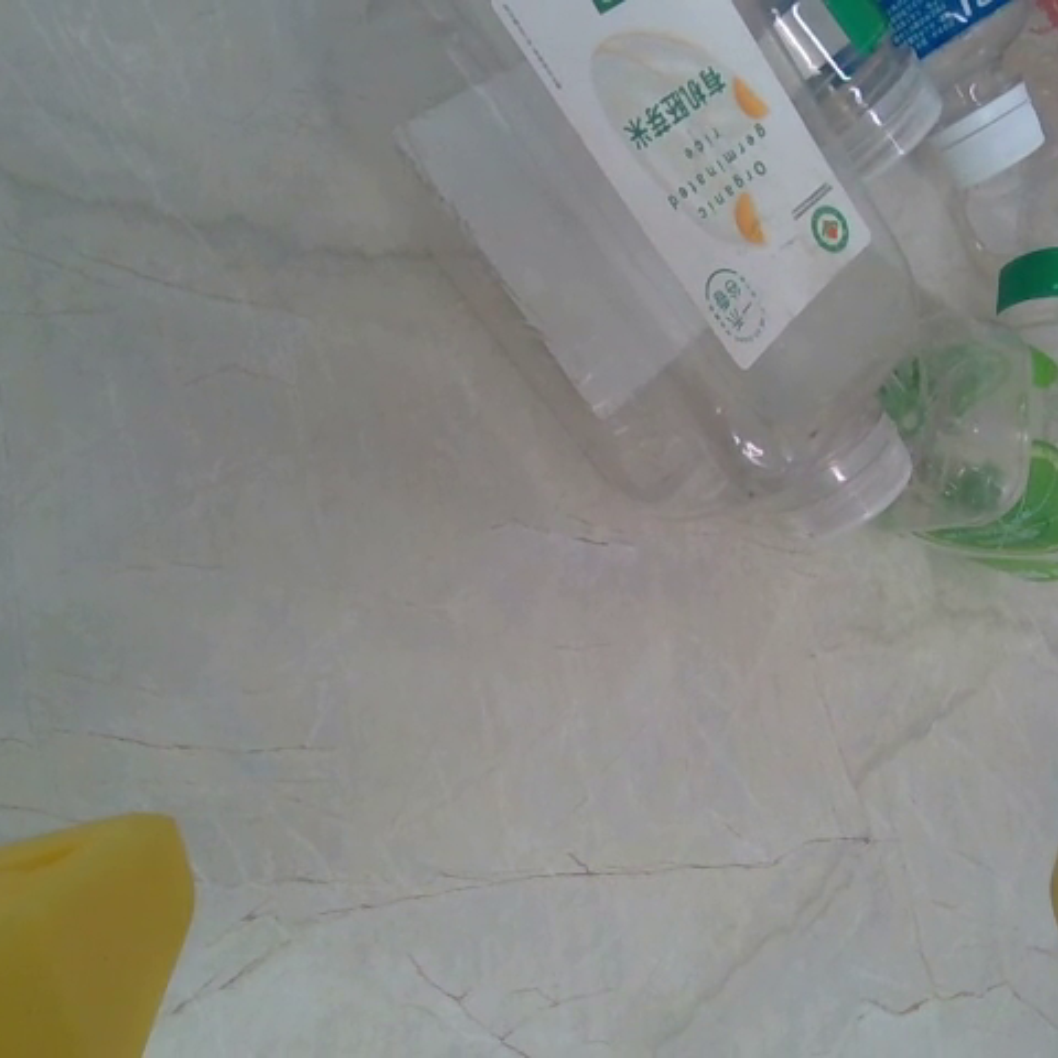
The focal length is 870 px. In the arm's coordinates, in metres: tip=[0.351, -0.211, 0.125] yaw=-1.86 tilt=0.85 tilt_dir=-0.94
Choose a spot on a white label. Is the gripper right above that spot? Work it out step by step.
White label: at (666, 89)
Going straight down, the gripper lands at: (327, 783)
Gap right in the image ≈ 0.045 m
Gap up in the image ≈ 0.142 m
Image right, in the arm's axes = (cos(yaw), sin(yaw)) = (cos(-1.86), sin(-1.86)) = (-0.285, -0.958)
Image up, in the arm's axes = (-sin(yaw), cos(yaw)) = (0.958, -0.285)
Move = gap right × image right + gap up × image up = 0.045 × (-0.285, -0.958) + 0.142 × (0.958, -0.285) = (0.123, -0.084) m
Goal = tip + move = (0.351, -0.211) + (0.123, -0.084) = (0.474, -0.295) m
Length of the move = √(0.123² + (-0.084)²) = 0.149 m
Lined up (within 0.02 m)? 0.149 ≥ 0.02, so no
